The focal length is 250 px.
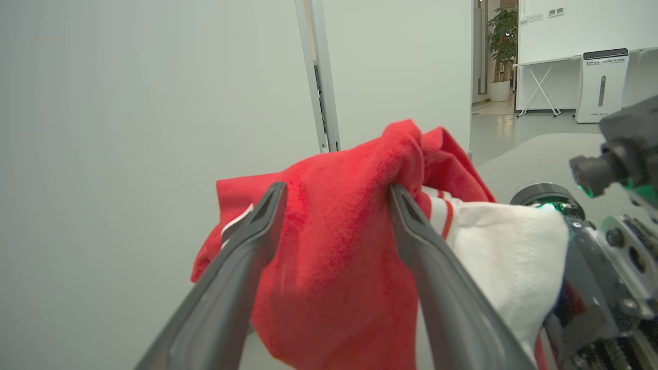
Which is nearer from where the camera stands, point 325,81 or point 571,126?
point 325,81

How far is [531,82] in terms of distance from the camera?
3.328 m

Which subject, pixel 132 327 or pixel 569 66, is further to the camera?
pixel 569 66

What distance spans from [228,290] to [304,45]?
754 mm

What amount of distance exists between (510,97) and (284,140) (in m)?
4.862

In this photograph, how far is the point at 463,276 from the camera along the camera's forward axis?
2.61 inches

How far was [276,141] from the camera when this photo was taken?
0.697 m

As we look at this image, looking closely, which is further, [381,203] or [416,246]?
[381,203]

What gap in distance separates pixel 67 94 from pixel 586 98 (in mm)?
3966

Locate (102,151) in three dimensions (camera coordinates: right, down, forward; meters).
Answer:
(-0.443, -0.049, 0.470)

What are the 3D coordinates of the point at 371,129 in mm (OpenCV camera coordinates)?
(152, -174, 923)

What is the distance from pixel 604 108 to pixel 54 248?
4.057 m

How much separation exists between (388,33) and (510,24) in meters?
4.307

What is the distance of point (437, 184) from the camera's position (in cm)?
12.3

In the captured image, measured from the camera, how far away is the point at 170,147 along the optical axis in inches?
21.43

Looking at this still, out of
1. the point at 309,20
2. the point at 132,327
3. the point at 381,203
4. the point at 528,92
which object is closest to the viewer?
the point at 381,203

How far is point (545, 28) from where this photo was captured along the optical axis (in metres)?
2.935

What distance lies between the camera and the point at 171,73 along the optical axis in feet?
1.702

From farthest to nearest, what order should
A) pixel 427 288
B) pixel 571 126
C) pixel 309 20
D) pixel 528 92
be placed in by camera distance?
pixel 528 92
pixel 571 126
pixel 309 20
pixel 427 288

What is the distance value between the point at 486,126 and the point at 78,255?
3977mm

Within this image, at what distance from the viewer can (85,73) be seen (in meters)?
0.433

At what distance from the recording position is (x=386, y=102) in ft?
3.111

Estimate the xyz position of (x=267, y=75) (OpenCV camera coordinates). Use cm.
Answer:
(-16.4, -26.3, 65.3)
